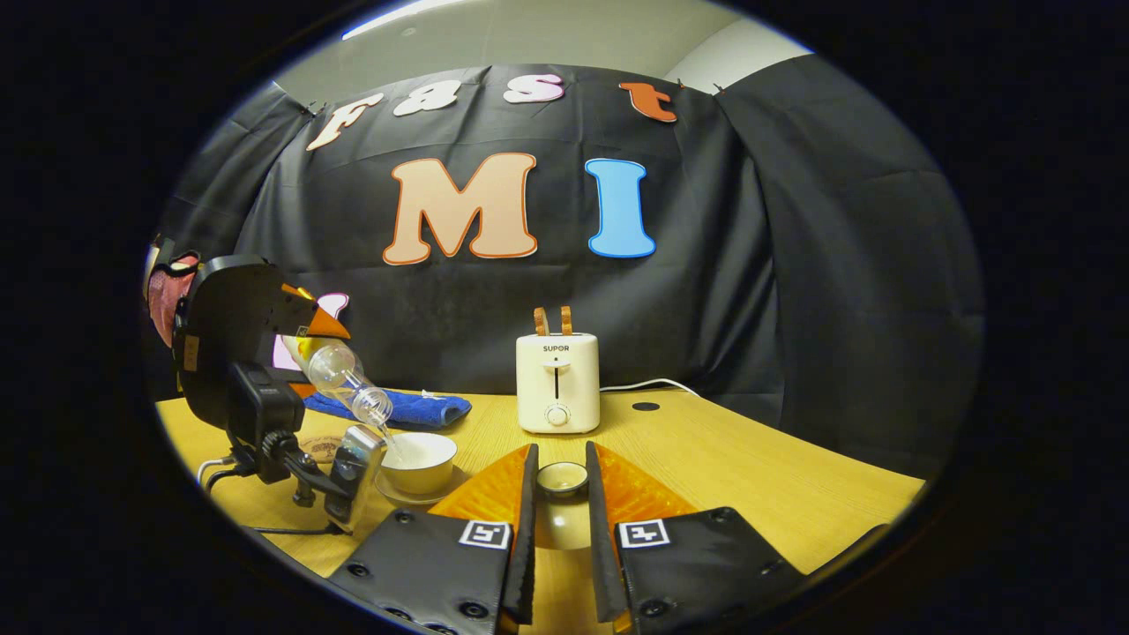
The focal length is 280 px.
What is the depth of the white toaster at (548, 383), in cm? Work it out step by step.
True size ≈ 12.8 cm
Edges: (516, 383), (598, 383)
Size in the image = 598 - 516 = 82 px
Depth = focal length × true size / size in the image = 280 × 12.8 / 82 = 43.7 cm
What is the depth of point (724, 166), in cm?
60.9
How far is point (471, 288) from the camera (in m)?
0.66
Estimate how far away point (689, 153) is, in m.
0.67
